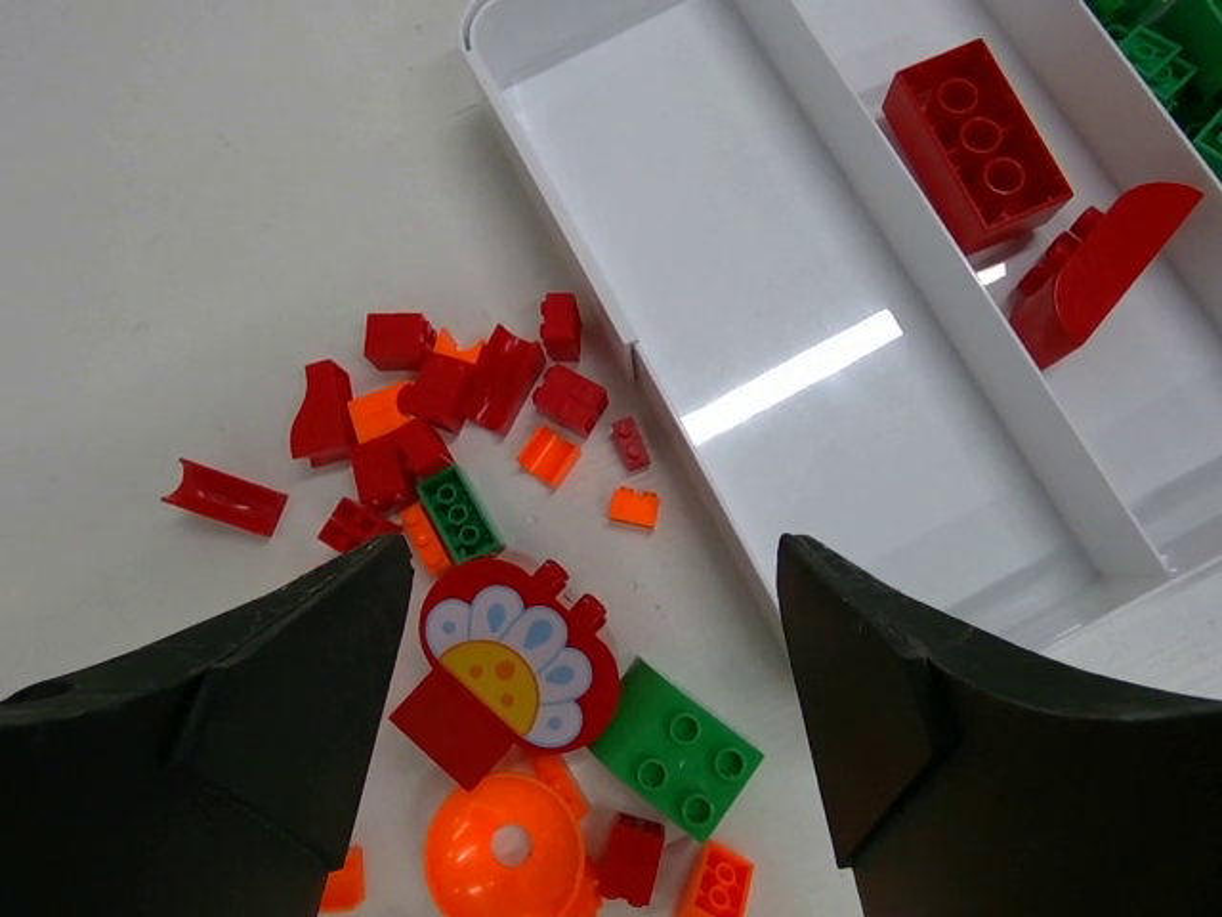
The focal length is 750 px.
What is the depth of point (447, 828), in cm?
21.9
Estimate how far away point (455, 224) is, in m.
0.28
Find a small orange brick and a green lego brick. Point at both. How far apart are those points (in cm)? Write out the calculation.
Small orange brick: at (634, 507), depth ≈ 24.8 cm
Green lego brick: at (684, 763), depth ≈ 21.8 cm
Offset in the image plane ≈ 7.5 cm
Depth offset = 24.8 - 21.8 = 3.0 cm
Straight-line distance = √(offset in the image plane² + depth offset²) = √(7.5² + 3.0²) = 8.1 cm
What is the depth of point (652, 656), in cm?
24.3
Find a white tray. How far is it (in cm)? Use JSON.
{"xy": [846, 383], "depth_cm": 25.4}
